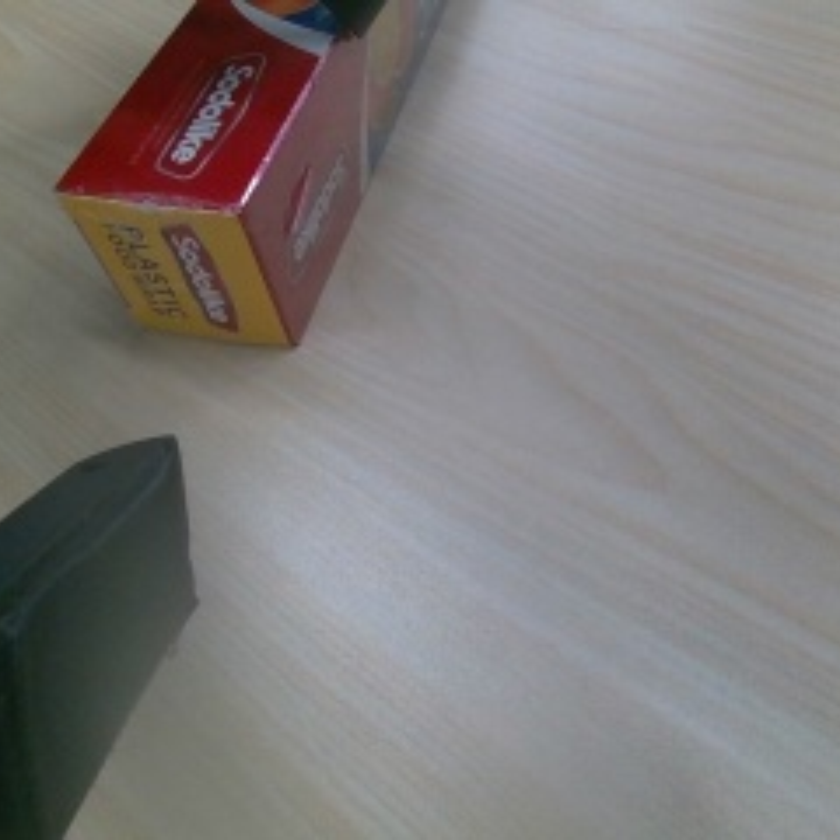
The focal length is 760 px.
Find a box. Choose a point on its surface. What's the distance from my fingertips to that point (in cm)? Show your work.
Where the fingertips would meet: pixel (520, 463), depth ≈ 11.2 cm
Box: pixel (211, 183), depth ≈ 18.4 cm
Forward = object depth - fingertip depth = 18.4 - 11.2 = 7.2 cm
Right of the fingertips ≈ -6.9 cm
Down from the fingertips ≈ -6.4 cm
Distance = sqrt(forward^2 + right^2 + down^2) = sqrt(7.2^2 + (-6.9)^2 + (-6.4)^2) = 11.8 cm
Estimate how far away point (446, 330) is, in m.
0.22
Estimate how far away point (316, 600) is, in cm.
17.9
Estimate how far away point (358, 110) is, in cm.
23.9
